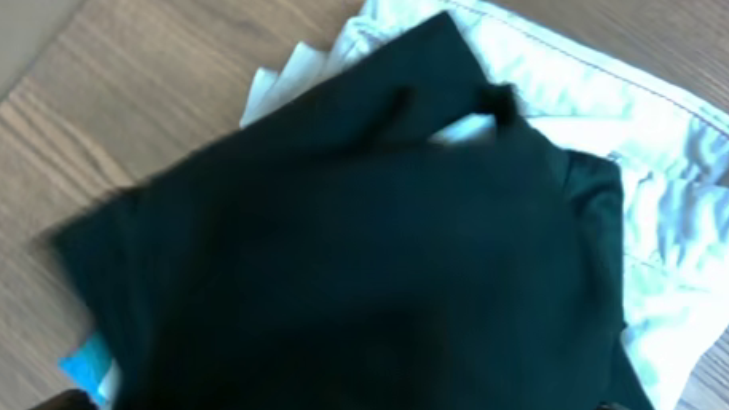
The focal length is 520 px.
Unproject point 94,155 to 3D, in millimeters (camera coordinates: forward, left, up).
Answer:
(324, 172, 32)

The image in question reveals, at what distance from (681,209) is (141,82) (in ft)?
1.007

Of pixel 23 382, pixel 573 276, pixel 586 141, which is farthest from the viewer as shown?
pixel 23 382

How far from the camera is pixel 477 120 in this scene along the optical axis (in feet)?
0.779

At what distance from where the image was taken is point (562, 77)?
25.5cm

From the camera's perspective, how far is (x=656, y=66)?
0.333m

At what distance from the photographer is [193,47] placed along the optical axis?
33.3cm

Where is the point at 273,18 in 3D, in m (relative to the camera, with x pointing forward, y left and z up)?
(0.335, 0.058, 0.118)

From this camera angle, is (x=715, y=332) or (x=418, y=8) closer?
(x=715, y=332)

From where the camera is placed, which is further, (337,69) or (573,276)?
(337,69)

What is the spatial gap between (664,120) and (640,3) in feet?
0.449

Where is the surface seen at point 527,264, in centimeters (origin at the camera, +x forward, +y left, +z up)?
(20.9, -6.5, -2.4)

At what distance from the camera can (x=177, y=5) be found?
0.336 m

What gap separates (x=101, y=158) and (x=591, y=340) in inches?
11.61

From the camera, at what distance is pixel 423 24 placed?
9.91 inches

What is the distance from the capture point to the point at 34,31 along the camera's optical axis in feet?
1.093

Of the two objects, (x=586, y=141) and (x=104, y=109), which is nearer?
(x=586, y=141)

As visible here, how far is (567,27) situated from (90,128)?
1.010 feet

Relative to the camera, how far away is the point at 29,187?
0.322 metres

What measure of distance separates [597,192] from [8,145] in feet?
1.129

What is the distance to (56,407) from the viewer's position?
0.260ft

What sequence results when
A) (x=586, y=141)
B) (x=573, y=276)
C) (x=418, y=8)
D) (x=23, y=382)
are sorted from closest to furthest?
(x=573, y=276) → (x=586, y=141) → (x=418, y=8) → (x=23, y=382)

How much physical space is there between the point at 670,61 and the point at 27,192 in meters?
0.413
